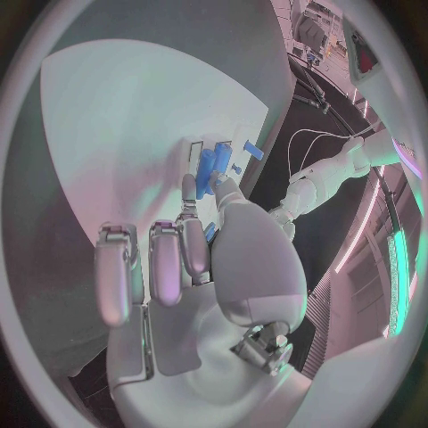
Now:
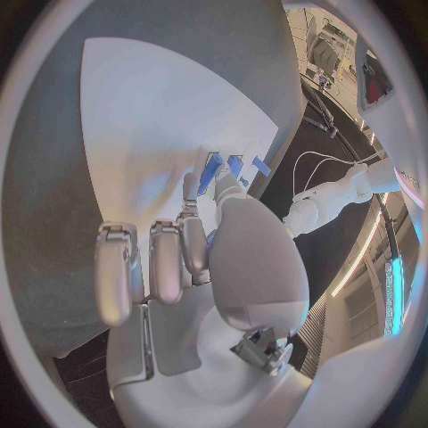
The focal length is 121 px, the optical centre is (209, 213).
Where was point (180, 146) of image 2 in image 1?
[158, 142]
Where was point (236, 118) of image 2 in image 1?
[220, 101]
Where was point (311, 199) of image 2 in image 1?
[308, 178]
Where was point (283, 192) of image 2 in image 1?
[279, 174]
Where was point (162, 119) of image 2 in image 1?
[133, 117]
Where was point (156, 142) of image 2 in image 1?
[129, 143]
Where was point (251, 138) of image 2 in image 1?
[239, 122]
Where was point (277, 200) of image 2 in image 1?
[273, 183]
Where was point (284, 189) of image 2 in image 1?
[280, 171]
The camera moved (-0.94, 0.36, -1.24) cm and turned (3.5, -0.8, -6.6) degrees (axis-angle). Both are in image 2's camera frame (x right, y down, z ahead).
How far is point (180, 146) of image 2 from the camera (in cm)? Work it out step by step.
In image 1: (158, 142)
Lens distortion: too large to triangulate
Depth by eye ≈ 11.1 cm
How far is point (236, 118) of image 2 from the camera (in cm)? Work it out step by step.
In image 1: (220, 101)
Lens distortion: too large to triangulate
Depth by eye ≈ 14.2 cm
